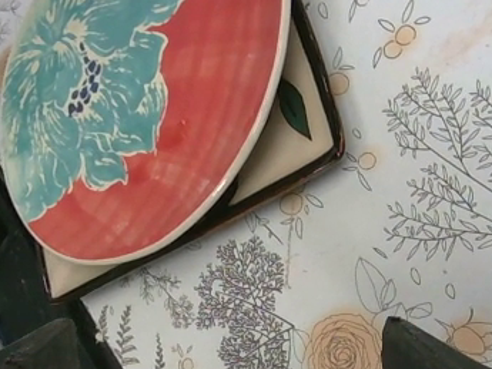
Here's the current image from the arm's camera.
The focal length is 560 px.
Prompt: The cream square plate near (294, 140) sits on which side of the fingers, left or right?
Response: My answer: right.

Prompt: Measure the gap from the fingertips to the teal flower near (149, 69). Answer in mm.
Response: Around 213 millimetres, I'd say.

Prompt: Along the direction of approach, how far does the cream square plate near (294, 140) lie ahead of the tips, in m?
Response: Around 0.129 metres to go.

